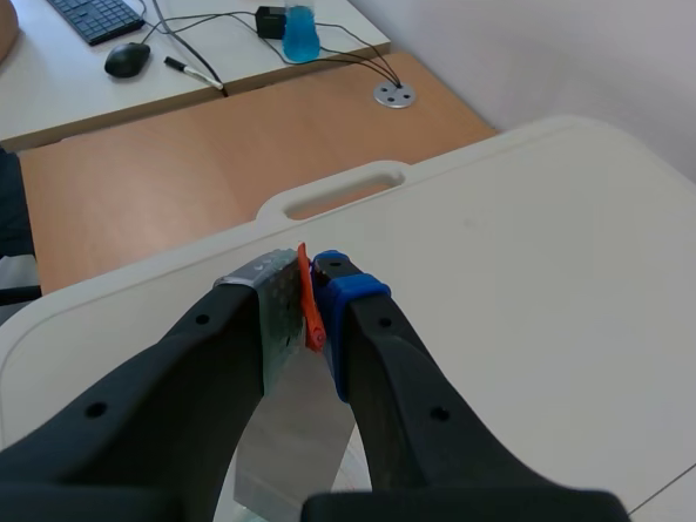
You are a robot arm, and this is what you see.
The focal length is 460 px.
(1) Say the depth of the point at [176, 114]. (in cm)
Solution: 76.0 cm
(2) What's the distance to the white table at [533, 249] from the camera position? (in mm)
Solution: 333 mm
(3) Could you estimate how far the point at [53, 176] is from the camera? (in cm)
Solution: 66.9 cm
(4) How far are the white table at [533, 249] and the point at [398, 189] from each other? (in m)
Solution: 0.110 m
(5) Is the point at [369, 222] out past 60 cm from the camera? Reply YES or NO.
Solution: NO
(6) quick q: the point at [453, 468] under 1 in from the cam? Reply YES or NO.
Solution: NO
